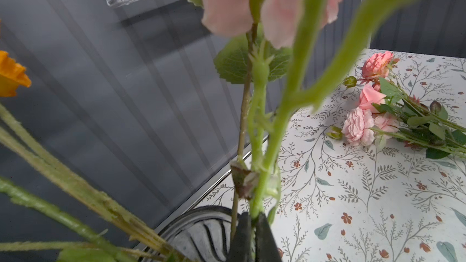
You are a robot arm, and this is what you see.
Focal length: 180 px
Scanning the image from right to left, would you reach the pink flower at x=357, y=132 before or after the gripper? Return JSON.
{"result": "before"}
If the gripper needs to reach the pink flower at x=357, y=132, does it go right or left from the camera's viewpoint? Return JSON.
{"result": "right"}
